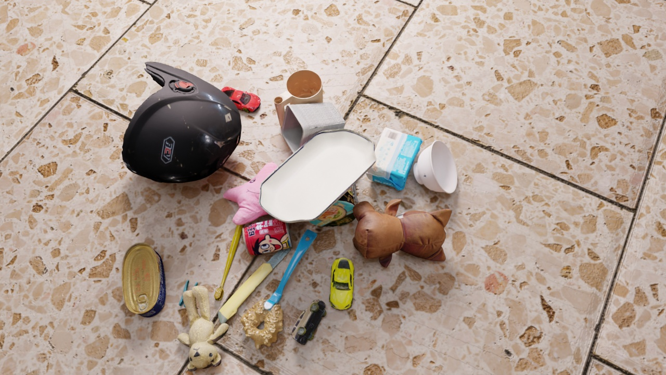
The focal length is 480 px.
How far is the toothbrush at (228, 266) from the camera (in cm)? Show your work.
Edge pixels: (240, 224), (216, 300)
Real size parallel to the image plane ~ 16.7 cm
Size in pixels = sqrt((240 - 216)**2 + (300 - 224)**2) = 80 px
Depth = focal length * real size / size in pixels = 480 * 16.7 / 80 = 100.2 cm
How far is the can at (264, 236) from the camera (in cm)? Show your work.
Edge pixels: (245, 241), (288, 231)
Real size parallel to the image plane ~ 9.4 cm
Size in pixels = sqrt((288 - 245)**2 + (241 - 231)**2) = 44 px
Depth = focal length * real size / size in pixels = 480 * 9.4 / 44 = 102.5 cm
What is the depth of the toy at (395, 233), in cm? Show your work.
Edge pixels: (354, 232), (445, 232)
Real size parallel to the image plane ~ 18.5 cm
Size in pixels = 445 - 354 = 91 px
Depth = focal length * real size / size in pixels = 480 * 18.5 / 91 = 97.6 cm
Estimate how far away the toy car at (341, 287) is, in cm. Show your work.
Edge pixels: (344, 257), (340, 310)
Real size parallel to the image plane ~ 10.7 cm
Size in pixels = sqrt((344 - 340)**2 + (310 - 257)**2) = 53 px
Depth = focal length * real size / size in pixels = 480 * 10.7 / 53 = 96.9 cm
